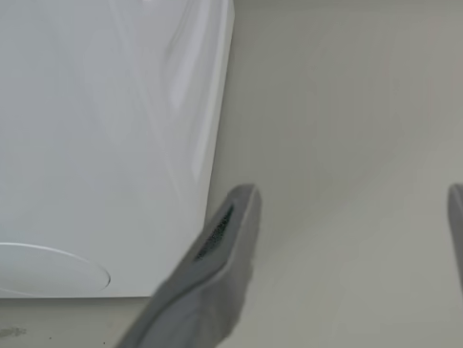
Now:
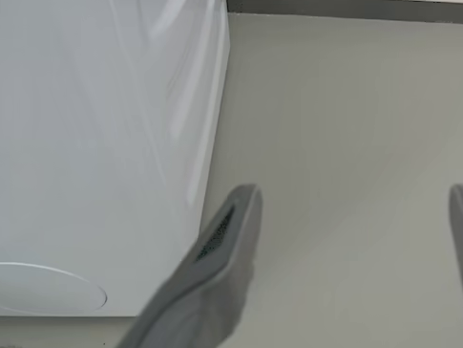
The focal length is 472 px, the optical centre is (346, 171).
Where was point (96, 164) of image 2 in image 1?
[85, 134]
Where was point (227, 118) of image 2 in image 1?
[233, 90]
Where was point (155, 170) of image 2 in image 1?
[153, 142]
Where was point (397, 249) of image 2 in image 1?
[414, 224]
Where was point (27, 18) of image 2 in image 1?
out of view
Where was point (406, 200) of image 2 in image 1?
[422, 173]
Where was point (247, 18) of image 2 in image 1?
out of view
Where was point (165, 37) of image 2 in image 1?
out of view
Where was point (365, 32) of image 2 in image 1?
out of view
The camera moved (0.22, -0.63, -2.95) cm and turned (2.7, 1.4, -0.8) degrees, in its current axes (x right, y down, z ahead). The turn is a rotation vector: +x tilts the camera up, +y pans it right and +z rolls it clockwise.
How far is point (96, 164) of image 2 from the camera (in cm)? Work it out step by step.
Match in image 1: (85, 134)
Lens distortion: small
Without the rotation = (85, 134) rotated by (-2.7, -1.4, 0.8) degrees = (71, 152)
Shift in x = 71 − 96 = -25 px
Pixels from centre = 71 − 346 = -275 px
Depth = (focal length × move right − pixels from centre × move ahead) ÷ shift = (472 × 0.22 − (-275) × (-2.95)) ÷ (-25) = (103.84 − 811.25) ÷ (-25) = -707.41 ÷ (-25) = 28.3 cm
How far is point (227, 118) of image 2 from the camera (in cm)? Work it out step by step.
Match in image 1: (233, 90)
Lens distortion: small
Without the rotation = (233, 90) rotated by (-2.7, -1.4, 0.8) degrees = (223, 111)
Shift in y = 111 − 118 = -7 px, too small to triangulate
Depth by eye ≈ 69.6 cm
